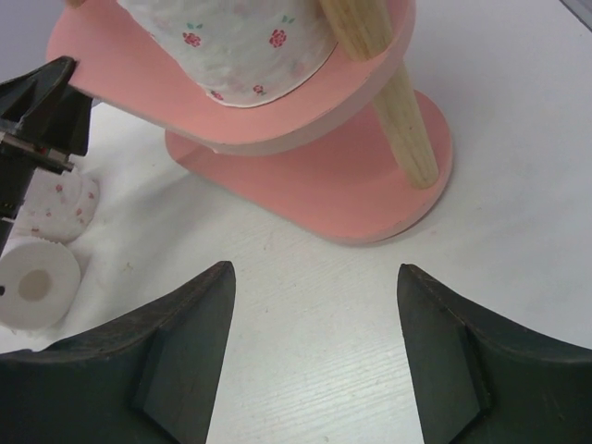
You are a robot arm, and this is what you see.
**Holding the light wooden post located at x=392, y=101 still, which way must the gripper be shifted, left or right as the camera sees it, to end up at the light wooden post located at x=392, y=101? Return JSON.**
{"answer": "right"}

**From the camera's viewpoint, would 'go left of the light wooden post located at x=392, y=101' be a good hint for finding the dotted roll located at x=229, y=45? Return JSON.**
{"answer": "yes"}

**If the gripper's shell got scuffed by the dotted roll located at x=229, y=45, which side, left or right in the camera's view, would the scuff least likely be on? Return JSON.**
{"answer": "right"}

